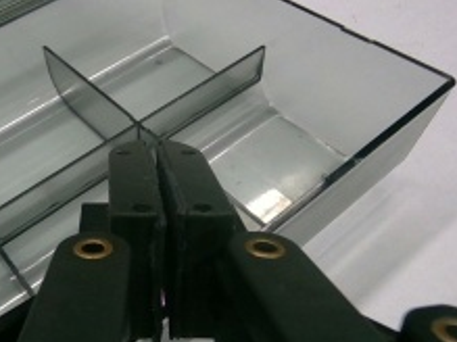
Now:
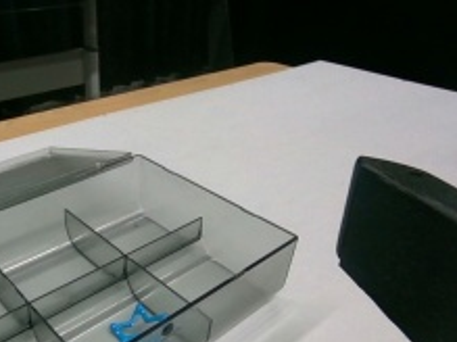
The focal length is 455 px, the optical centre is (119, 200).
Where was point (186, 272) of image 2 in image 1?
[239, 137]
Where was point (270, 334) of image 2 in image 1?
[374, 240]
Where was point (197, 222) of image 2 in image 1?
[257, 53]
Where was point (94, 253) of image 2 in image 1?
[96, 114]
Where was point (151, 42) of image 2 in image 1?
out of view
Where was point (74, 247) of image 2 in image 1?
[65, 104]
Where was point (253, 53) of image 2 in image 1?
out of view
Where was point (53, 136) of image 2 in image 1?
out of view
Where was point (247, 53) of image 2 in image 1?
out of view
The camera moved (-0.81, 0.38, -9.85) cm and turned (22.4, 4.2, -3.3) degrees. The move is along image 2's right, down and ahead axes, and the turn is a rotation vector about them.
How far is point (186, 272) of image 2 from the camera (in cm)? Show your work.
Same point in image 1: (239, 137)
Lens distortion: small
With the camera's turn undone = (239, 137) rotated by (-22.4, -4.2, 3.3) degrees = (204, 324)
Disparity in y = 324 - 272 = 52 px
Pixels from centre = 324 - 200 = 124 px
Depth = (focal length * move down - pixels from centre * move ahead) / disparity = (455 * 0.38 - 124 * (-9.85)) / 52 = (172.9 - (-1221.4)) / 52 = 1394.3 / 52 = 26.8 cm
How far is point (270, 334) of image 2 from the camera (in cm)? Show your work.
Same point in image 1: (374, 240)
Lens distortion: small
With the camera's turn undone = (374, 240) rotated by (-22.4, -4.2, 3.3) degrees = (352, 446)
Disparity in y = 446 - 334 = 112 px
Pixels from centre = 446 - 200 = 246 px
Depth = (focal length * move down - pixels from centre * move ahead) / disparity = (455 * 0.38 - 246 * (-9.85)) / 112 = (172.9 - (-2423.1)) / 112 = 2596 / 112 = 23.2 cm
